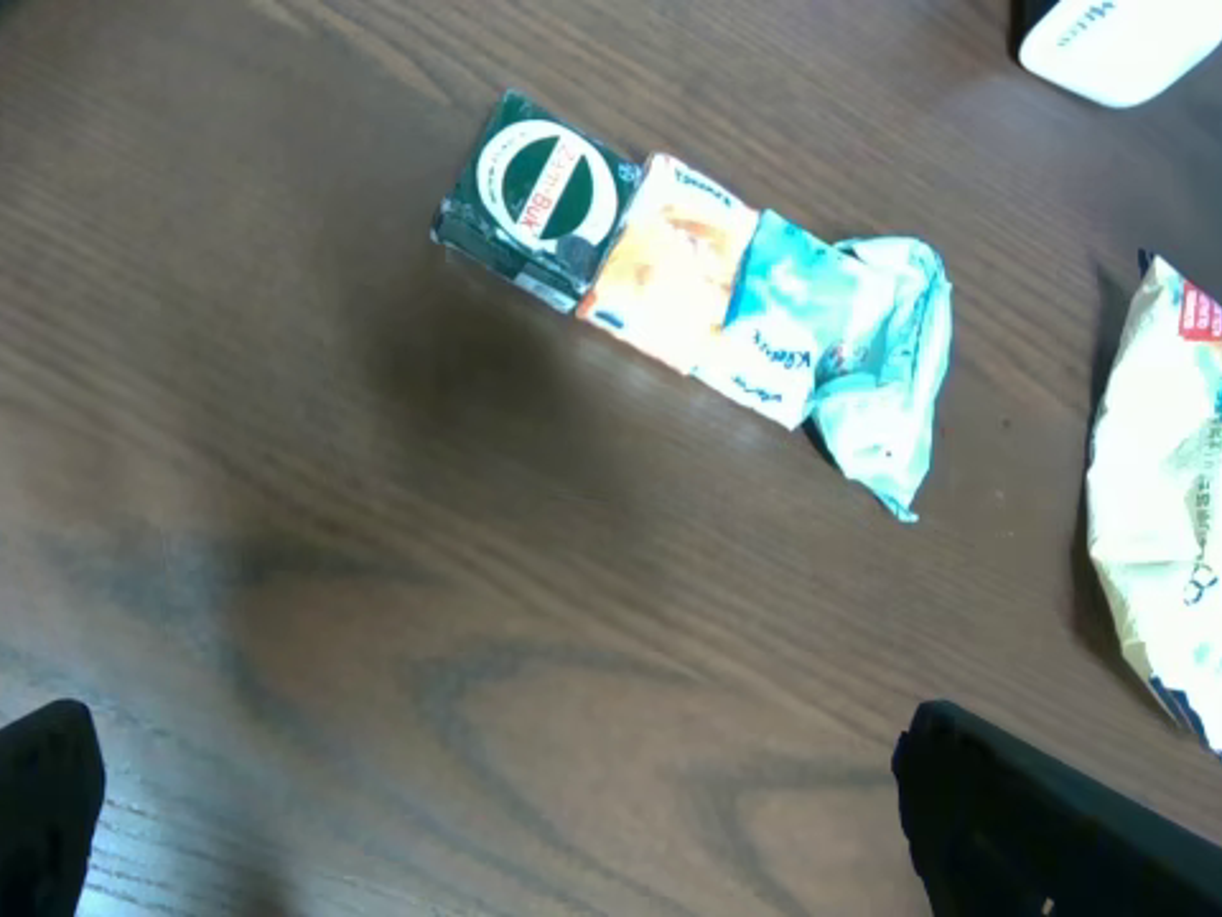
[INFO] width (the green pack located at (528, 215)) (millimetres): 60
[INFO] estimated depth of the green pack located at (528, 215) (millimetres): 304
